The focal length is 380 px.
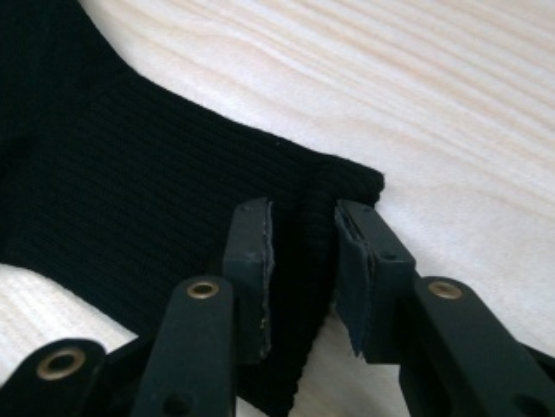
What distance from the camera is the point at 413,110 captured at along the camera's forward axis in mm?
134

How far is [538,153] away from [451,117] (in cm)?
3.0

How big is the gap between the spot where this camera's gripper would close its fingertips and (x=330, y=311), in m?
0.028

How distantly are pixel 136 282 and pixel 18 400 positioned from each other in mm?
48

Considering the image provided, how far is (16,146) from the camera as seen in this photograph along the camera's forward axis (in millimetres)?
123

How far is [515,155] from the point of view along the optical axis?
0.126 meters

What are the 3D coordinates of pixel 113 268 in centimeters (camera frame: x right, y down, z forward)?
(-4.3, 1.6, 9.8)

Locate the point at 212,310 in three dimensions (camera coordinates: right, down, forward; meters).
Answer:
(-0.011, 0.017, 0.063)

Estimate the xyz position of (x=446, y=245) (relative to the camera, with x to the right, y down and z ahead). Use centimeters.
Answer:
(5.2, 1.1, 11.7)

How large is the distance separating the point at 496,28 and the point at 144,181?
0.142 meters

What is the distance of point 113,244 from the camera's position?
101 millimetres

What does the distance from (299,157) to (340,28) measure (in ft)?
0.230

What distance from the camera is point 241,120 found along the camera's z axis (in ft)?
0.429

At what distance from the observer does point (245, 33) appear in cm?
14.9

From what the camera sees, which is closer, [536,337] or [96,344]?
[96,344]

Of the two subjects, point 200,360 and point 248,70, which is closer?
point 200,360

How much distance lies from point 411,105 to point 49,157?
0.125 meters

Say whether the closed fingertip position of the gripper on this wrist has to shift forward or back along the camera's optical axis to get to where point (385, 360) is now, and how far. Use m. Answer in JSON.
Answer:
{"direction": "back", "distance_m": 0.037}

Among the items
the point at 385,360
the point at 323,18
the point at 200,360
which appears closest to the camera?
the point at 200,360

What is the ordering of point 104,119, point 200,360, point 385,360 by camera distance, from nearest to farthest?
point 200,360
point 385,360
point 104,119

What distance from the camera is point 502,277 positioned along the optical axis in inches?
4.43

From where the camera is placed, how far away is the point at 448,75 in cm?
13.9

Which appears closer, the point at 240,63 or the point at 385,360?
the point at 385,360

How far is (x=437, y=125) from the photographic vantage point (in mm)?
131

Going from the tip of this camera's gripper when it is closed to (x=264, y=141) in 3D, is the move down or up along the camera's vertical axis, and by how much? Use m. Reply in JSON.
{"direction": "up", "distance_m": 0.027}

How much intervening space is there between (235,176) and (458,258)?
0.072 metres

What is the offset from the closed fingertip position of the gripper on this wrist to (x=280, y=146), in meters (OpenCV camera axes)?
(-0.005, -0.025, 0.000)
